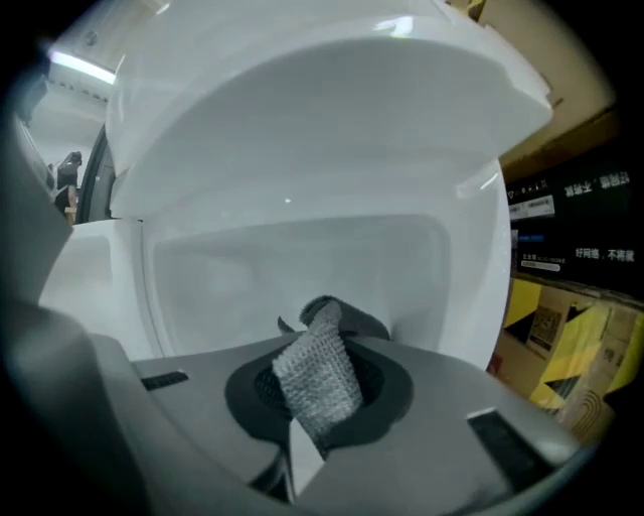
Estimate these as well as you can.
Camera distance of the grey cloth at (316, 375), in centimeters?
6.7 centimeters
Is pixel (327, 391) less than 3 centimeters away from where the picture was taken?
no
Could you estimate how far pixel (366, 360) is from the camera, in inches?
2.5 inches
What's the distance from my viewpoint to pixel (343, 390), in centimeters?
6.2 centimeters
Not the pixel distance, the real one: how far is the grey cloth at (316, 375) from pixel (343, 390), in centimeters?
1.6 centimeters
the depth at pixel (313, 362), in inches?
2.7 inches
